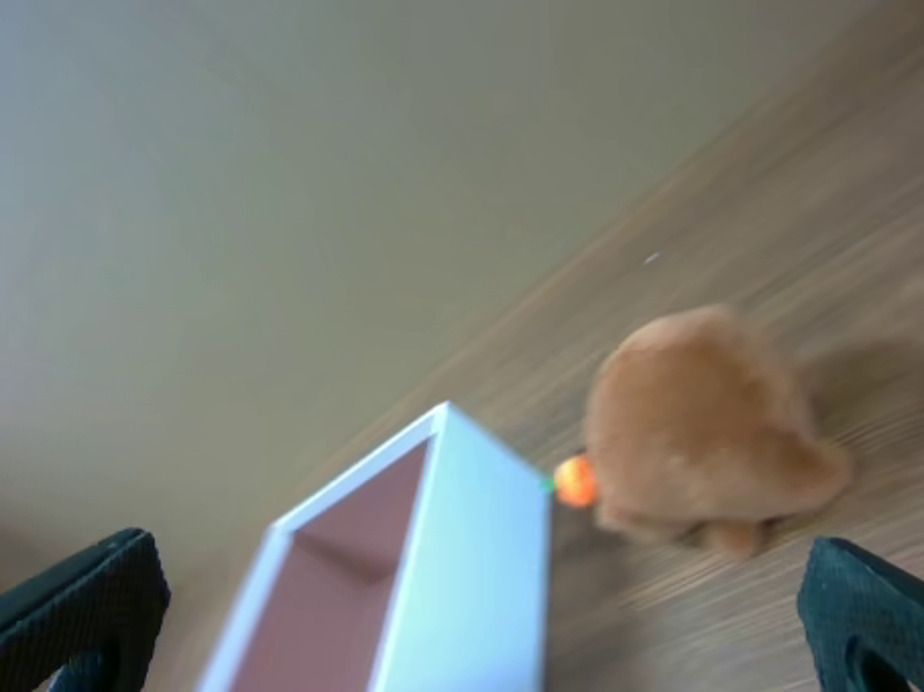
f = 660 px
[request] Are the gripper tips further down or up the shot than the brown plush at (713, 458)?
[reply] down
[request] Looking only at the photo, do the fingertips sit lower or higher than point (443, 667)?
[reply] higher
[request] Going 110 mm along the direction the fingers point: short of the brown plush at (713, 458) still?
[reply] yes
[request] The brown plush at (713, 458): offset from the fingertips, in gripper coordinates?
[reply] right: 87 mm / down: 81 mm / forward: 137 mm
